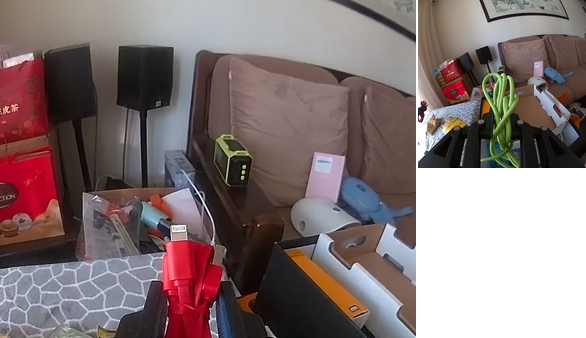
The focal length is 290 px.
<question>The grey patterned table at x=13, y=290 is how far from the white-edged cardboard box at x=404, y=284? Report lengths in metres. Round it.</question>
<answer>approximately 0.61 m</answer>
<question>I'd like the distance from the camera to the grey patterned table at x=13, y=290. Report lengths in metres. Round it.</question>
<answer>approximately 0.31 m</answer>
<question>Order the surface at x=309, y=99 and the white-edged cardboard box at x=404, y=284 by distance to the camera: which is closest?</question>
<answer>the white-edged cardboard box at x=404, y=284</answer>
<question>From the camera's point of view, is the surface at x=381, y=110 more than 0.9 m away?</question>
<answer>yes</answer>
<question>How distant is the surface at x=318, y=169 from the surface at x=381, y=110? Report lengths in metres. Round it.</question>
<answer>approximately 0.59 m</answer>
